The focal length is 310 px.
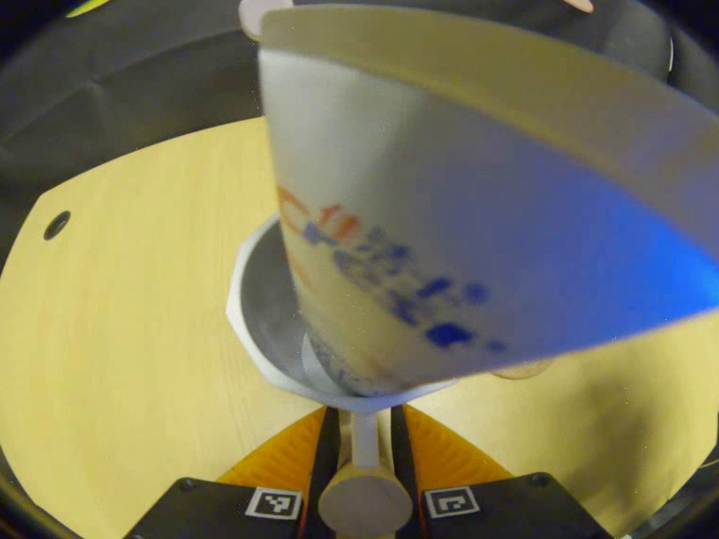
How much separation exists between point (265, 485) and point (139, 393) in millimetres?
156

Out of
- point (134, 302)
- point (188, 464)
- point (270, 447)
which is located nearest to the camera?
point (270, 447)

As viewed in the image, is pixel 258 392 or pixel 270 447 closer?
pixel 270 447

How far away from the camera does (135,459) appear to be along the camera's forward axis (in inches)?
4.85

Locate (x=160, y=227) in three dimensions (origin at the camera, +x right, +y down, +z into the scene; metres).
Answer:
(-0.191, -0.048, 0.244)

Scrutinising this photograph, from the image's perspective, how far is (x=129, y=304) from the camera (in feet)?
0.637

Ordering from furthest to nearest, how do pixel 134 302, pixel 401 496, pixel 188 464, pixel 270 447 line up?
pixel 134 302 → pixel 188 464 → pixel 270 447 → pixel 401 496

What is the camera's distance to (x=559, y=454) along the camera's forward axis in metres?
0.141

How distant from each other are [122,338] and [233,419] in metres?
0.119

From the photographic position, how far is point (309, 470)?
77mm

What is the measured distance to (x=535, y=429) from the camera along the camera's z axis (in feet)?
0.508

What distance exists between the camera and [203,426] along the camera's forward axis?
0.487 feet

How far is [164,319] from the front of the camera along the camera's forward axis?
18.9 centimetres

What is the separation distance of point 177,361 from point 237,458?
3.35 inches

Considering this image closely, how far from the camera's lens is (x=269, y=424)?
15.5 centimetres

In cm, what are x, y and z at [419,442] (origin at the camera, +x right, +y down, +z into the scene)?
(2.3, 7.3, 9.5)

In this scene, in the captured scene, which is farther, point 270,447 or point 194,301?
point 194,301

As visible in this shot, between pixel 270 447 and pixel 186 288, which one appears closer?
pixel 270 447

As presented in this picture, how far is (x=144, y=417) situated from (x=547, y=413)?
0.284 m

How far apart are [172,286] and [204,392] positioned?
0.099 metres

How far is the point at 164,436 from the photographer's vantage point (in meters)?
0.139

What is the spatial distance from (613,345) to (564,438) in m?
0.110

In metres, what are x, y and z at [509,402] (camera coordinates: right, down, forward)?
(0.102, 0.101, 0.168)
